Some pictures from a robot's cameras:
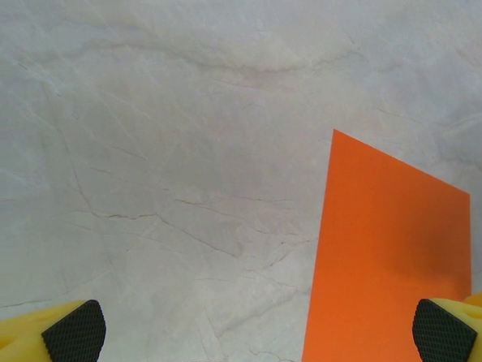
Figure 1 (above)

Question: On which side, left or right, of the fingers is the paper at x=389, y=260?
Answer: Right, that's it.

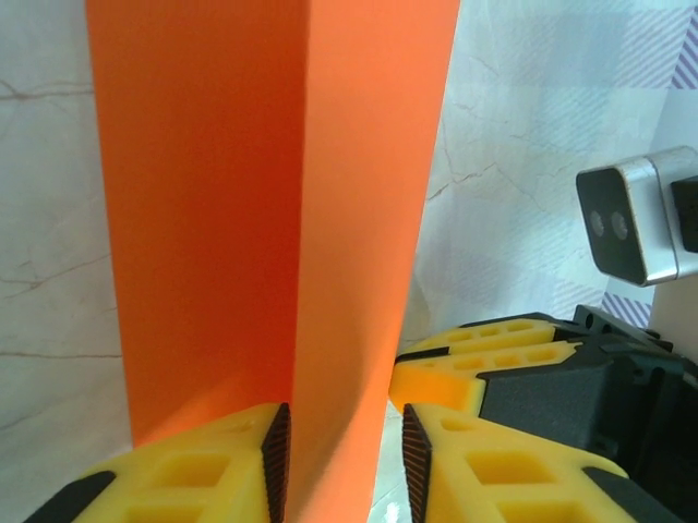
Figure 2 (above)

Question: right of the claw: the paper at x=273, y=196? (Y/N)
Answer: N

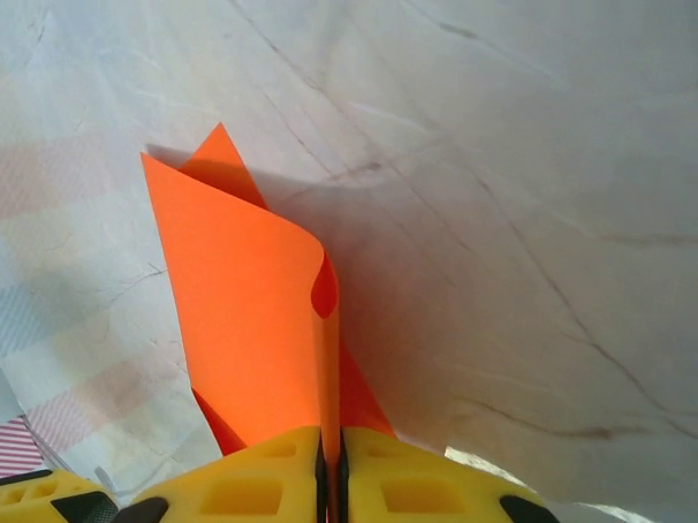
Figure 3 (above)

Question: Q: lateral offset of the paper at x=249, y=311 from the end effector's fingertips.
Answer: Should be 2.1 centimetres left.

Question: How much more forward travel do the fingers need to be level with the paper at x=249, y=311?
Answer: 3.1 centimetres more.

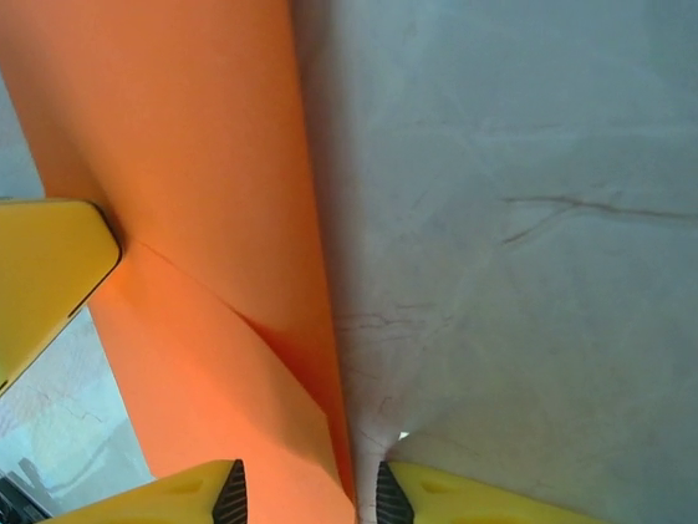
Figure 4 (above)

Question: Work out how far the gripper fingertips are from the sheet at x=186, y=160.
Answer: Something like 6.3 centimetres.

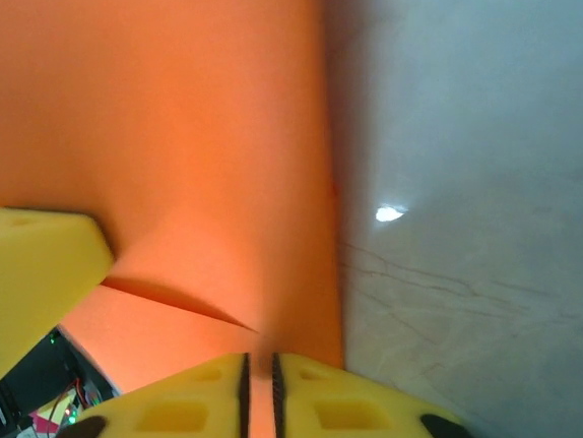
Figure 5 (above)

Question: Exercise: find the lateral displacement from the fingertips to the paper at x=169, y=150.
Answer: Close to 1.8 centimetres left.

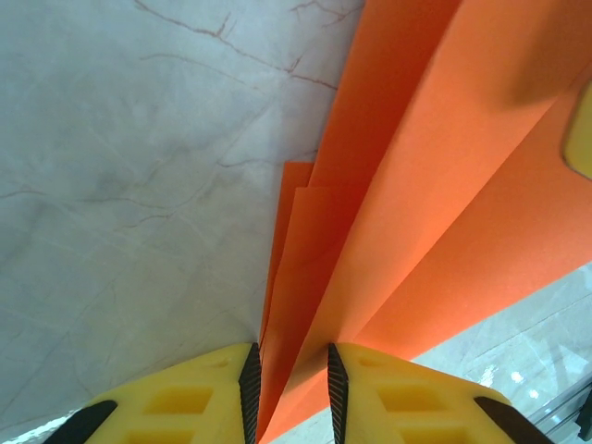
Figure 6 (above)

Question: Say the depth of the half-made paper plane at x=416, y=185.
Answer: Somewhere near 8.4 centimetres.

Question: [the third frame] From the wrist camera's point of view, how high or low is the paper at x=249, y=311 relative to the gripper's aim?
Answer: 1.4 centimetres up in the wrist view.

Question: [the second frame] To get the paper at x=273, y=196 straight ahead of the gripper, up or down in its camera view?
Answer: Direction: up.

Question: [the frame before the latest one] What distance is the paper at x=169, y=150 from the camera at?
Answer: Estimated at 7.8 centimetres.

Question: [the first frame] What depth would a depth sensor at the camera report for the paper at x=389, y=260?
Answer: Approximately 27.8 centimetres.

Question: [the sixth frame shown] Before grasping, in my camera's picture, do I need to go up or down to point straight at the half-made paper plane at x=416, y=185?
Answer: Up, as the camera sees it.

